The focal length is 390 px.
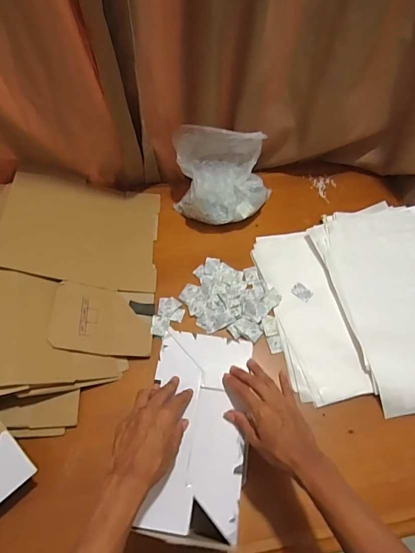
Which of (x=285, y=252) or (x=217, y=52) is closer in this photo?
(x=217, y=52)

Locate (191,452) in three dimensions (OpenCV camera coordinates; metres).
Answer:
(-0.023, 0.250, 0.559)

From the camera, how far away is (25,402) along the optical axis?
2.163ft

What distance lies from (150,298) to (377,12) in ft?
2.10

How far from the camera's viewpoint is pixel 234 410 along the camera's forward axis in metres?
0.59

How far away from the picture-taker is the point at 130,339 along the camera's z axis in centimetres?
75.4

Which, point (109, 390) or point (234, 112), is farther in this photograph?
point (234, 112)

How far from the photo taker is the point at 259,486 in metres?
0.73

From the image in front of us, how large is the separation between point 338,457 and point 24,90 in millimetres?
839

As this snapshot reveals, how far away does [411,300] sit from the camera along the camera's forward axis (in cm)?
78.7

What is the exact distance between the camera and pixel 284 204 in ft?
3.08

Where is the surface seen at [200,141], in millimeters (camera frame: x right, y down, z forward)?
(-14, -282, 818)

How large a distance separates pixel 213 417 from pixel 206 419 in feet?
0.03

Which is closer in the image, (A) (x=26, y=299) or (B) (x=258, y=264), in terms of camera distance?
(A) (x=26, y=299)

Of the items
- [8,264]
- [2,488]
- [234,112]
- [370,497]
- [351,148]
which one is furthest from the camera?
[351,148]

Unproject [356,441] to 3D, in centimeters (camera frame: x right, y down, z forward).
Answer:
(26.2, 28.9, 69.1)

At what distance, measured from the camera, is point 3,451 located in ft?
1.96

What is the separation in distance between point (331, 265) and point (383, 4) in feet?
1.50

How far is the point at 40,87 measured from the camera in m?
0.69

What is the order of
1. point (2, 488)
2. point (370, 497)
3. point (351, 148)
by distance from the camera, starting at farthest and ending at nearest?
point (351, 148)
point (370, 497)
point (2, 488)

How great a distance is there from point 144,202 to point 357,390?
1.983ft

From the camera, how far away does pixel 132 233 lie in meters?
0.87

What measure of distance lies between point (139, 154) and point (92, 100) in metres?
0.15
